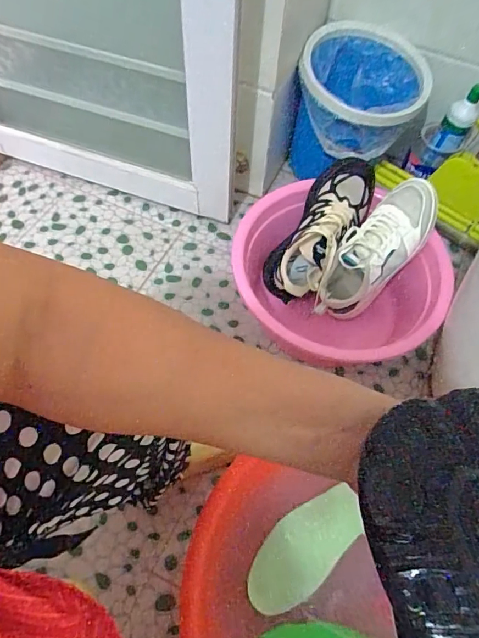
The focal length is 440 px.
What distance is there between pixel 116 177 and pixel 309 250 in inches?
19.85

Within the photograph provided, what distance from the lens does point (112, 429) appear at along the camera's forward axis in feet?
0.90

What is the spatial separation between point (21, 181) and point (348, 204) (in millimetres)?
790

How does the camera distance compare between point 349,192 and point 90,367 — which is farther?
point 349,192

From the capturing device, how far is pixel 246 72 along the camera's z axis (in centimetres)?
86.2

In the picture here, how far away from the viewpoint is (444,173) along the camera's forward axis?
37.89 inches

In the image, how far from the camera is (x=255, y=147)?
99.4cm

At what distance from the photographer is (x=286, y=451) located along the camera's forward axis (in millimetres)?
267

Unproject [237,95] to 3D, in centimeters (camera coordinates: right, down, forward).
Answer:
(-0.5, -46.1, 90.4)

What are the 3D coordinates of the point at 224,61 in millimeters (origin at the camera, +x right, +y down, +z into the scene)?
(-24, -412, 700)

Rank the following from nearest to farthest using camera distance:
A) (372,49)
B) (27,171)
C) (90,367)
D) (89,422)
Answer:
1. (90,367)
2. (89,422)
3. (372,49)
4. (27,171)

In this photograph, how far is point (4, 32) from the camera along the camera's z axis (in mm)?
815

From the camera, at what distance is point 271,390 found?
10.39 inches

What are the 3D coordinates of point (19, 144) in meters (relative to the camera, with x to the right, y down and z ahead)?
(-0.527, -0.418, 1.050)

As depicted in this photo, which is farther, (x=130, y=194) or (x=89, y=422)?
(x=130, y=194)

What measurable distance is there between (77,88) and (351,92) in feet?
1.96

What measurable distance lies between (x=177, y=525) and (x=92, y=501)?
33.4 cm

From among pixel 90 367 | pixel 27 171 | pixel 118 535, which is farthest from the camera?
pixel 27 171

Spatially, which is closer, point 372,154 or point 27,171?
point 372,154

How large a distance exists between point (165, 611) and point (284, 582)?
190 millimetres

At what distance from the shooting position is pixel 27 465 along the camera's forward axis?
0.32 meters

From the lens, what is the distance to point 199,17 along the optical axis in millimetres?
628

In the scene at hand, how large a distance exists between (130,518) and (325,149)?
2.748 ft
